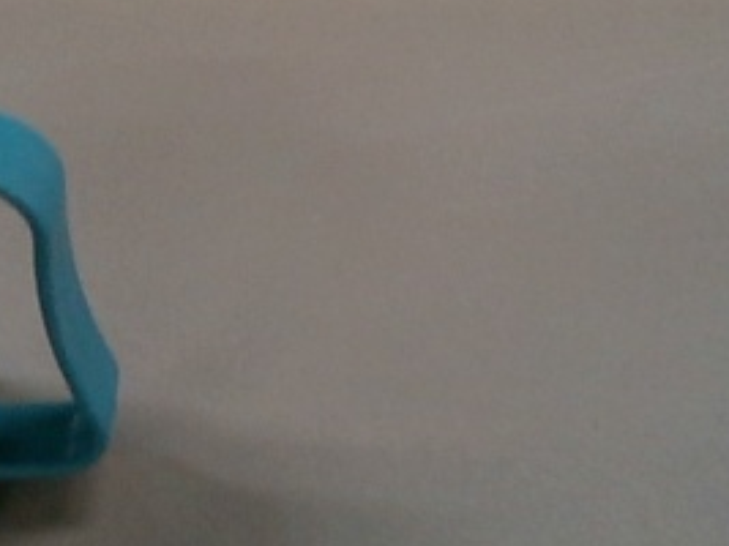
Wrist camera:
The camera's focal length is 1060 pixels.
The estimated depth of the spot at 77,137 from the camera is 0.301 m.
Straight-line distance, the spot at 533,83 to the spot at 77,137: 0.134 m.
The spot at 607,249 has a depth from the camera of 0.259 m.
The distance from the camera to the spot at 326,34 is 0.338 m.
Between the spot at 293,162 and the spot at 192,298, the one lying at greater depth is the spot at 293,162.
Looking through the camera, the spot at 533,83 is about 0.313 m away.
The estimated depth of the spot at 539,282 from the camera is 0.252 m.
